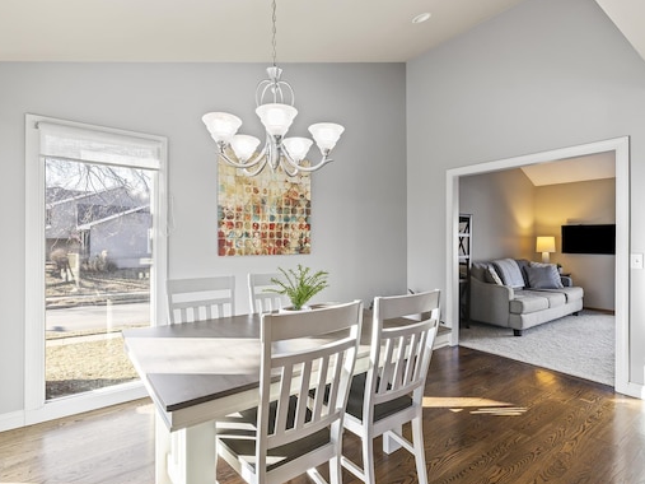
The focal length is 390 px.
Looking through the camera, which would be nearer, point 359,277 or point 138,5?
point 138,5

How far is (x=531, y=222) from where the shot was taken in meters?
7.54

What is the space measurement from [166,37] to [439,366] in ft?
11.9

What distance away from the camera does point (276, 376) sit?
4.62 feet

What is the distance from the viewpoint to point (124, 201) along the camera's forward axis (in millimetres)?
3009

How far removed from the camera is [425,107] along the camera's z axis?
468 centimetres

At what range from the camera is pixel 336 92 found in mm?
4273

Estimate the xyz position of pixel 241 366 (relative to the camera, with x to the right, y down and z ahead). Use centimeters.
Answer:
(-33, 50, 157)

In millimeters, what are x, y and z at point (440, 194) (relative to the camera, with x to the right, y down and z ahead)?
(1384, -555, 4530)

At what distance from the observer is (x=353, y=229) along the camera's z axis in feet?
14.5

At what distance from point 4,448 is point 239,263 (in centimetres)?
198

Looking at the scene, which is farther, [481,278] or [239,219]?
[481,278]

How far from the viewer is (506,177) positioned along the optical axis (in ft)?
23.0

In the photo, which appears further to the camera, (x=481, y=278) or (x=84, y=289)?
(x=481, y=278)

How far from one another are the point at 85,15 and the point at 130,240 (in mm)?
1502

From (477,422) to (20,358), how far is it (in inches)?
121

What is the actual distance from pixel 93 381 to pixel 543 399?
341cm

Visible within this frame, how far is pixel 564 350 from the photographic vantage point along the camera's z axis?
420cm

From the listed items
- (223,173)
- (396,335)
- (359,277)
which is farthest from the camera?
(359,277)

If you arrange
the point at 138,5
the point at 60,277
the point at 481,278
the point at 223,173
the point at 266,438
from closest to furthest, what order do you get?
the point at 266,438, the point at 138,5, the point at 60,277, the point at 223,173, the point at 481,278

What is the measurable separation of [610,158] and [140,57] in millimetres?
6629

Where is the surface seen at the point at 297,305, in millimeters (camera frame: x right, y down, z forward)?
(-143, 359, 2215)

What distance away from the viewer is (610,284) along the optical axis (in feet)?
21.3
